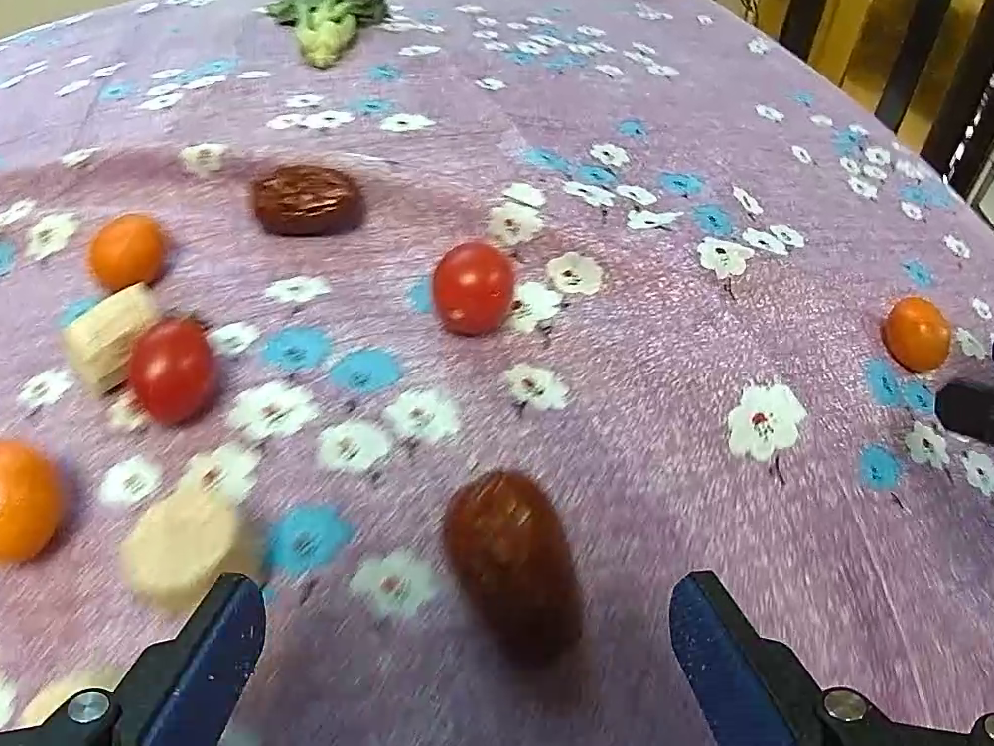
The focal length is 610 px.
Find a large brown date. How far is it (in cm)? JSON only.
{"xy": [512, 564], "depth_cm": 13.5}
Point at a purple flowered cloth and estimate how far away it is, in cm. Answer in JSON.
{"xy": [646, 92], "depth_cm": 36.1}
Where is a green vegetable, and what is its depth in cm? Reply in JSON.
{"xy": [326, 18], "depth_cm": 36.3}
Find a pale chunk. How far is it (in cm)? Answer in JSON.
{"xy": [187, 549], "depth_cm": 13.1}
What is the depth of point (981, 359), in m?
0.232
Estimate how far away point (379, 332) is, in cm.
20.6
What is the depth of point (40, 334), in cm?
19.7
